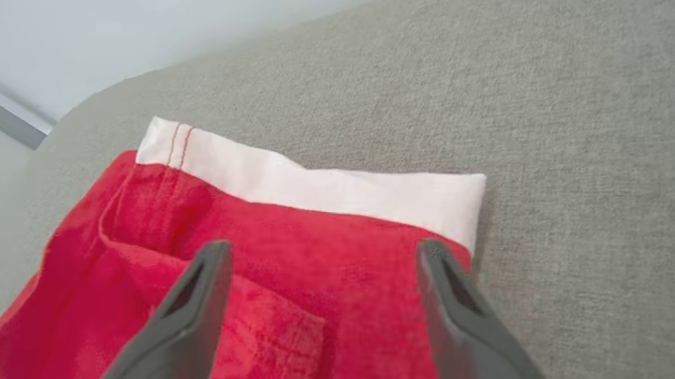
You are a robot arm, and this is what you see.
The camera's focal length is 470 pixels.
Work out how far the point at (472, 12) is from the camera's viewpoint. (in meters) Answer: 0.288 meters.
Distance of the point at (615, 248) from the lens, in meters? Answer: 0.154 meters.
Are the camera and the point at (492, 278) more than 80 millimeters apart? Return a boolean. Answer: True
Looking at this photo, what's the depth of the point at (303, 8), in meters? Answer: 0.526 meters.
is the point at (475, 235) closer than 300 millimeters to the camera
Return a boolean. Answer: True
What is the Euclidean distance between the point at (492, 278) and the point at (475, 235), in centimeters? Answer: 1.8 centimeters.
